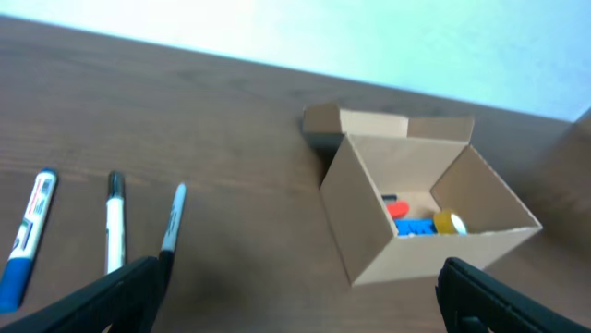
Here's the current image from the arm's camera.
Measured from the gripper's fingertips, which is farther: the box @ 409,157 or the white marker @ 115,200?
box
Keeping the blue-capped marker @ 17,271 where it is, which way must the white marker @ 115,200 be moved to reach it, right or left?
left
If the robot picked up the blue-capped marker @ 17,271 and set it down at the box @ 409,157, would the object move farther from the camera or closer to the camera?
farther
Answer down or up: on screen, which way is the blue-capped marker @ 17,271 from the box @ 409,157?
down
